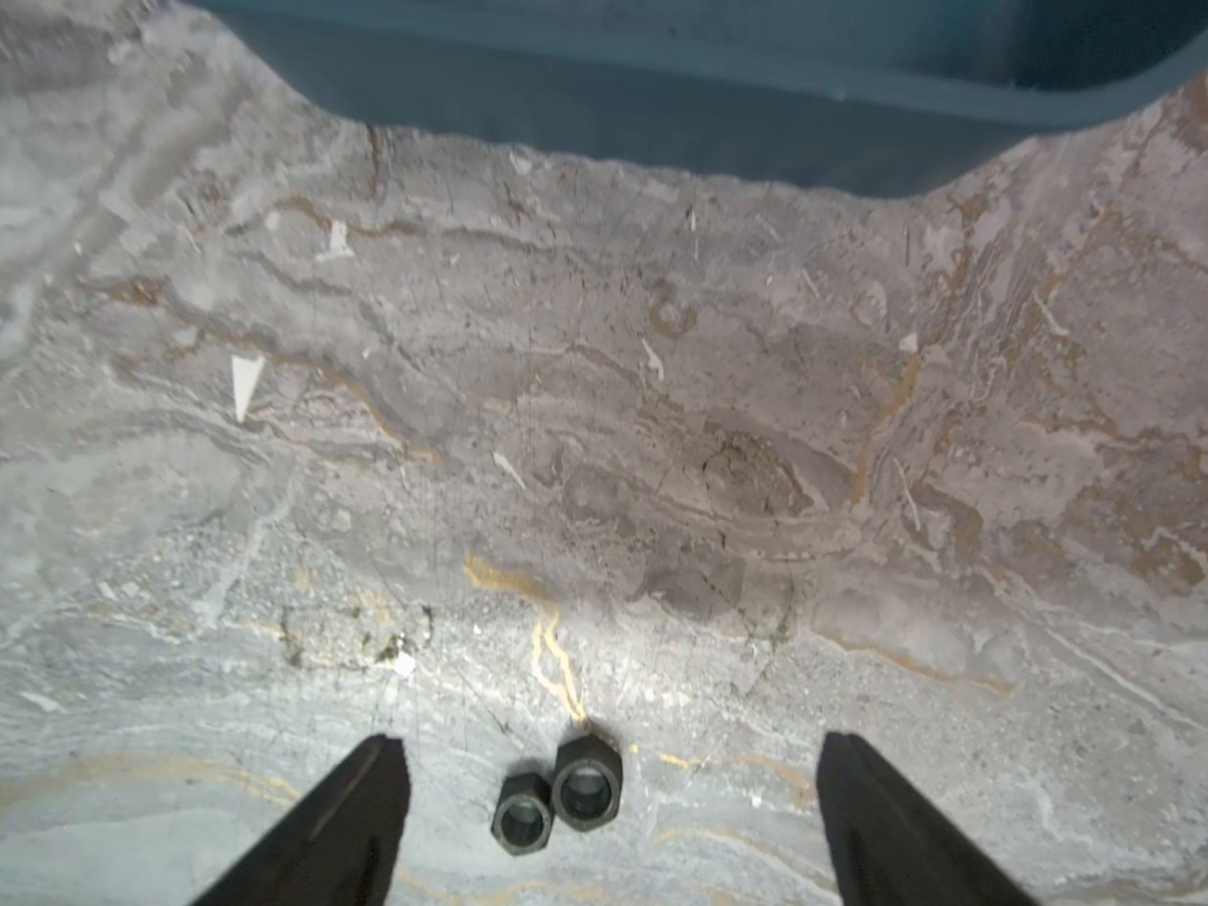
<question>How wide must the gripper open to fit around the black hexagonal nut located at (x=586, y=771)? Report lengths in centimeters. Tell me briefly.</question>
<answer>About 2.1 cm, judging by the image.</answer>
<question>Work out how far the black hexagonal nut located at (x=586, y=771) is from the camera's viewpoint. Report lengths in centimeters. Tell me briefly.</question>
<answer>16.6 cm from the camera.</answer>
